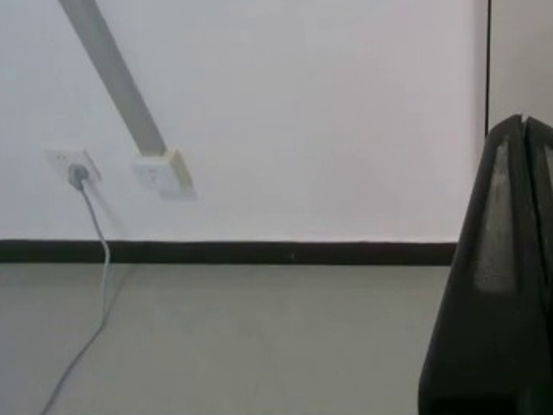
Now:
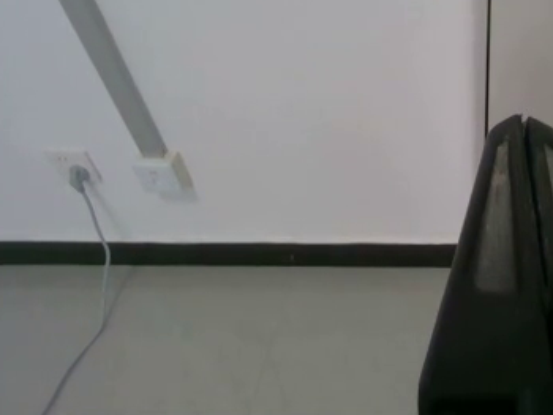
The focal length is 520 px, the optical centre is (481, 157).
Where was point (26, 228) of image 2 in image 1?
[24, 226]
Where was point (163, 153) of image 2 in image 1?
[162, 152]
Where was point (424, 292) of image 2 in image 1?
[424, 291]
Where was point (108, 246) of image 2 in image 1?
[107, 245]
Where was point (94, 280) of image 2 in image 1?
[93, 278]
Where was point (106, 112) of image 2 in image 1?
[105, 111]
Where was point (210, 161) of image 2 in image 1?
[210, 160]
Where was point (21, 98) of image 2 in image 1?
[19, 96]
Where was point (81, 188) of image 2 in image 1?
[80, 187]
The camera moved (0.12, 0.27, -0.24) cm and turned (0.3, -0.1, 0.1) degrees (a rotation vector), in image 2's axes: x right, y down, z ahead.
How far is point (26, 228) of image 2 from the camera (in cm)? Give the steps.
Same point in image 1: (24, 226)
Lens distortion: small
With the camera's turn undone = (24, 226) rotated by (-0.3, 0.1, -0.1) degrees = (25, 229)
Disparity in x = 25 - 26 = -1 px, too small to triangulate
Estimated depth ≈ 98.5 cm
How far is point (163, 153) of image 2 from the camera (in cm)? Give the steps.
Same point in image 1: (162, 152)
Lens distortion: small
With the camera's turn undone = (162, 152) rotated by (-0.3, 0.1, -0.1) degrees = (163, 155)
Disparity in y = 155 - 153 = 2 px, too small to triangulate
Estimated depth ≈ 86.2 cm
